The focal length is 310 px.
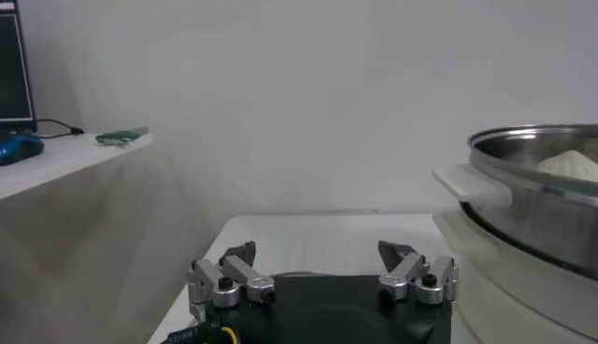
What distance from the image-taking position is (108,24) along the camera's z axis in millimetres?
637

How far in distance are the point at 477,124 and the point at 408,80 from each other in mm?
166

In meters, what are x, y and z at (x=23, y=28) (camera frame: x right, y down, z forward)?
(-0.602, -0.316, 0.660)

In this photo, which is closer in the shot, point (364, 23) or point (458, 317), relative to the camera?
point (458, 317)

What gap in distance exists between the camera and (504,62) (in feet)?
1.881

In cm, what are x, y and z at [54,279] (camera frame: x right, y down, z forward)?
(-67.6, 28.4, 83.0)

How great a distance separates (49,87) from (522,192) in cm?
89.7

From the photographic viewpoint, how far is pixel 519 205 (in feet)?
0.854

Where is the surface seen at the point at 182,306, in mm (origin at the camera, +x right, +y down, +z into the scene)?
(-168, 185, 430)

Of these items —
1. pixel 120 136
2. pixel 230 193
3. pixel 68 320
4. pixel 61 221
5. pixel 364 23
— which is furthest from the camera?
pixel 68 320

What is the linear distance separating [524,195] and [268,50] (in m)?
0.515

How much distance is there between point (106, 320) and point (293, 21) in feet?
3.023

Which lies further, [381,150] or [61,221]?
[61,221]

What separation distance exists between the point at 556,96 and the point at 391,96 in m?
0.310

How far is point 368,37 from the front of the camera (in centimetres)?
58.8

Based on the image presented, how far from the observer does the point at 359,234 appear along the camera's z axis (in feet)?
1.959

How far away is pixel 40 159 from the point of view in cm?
41.2

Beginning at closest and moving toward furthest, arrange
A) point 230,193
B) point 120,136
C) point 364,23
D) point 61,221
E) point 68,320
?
point 120,136, point 364,23, point 230,193, point 61,221, point 68,320

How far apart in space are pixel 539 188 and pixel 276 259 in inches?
15.48

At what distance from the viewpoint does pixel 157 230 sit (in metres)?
0.756

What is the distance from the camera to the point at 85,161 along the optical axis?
42.1cm

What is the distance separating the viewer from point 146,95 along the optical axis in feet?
2.194

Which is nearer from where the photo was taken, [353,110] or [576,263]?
[576,263]
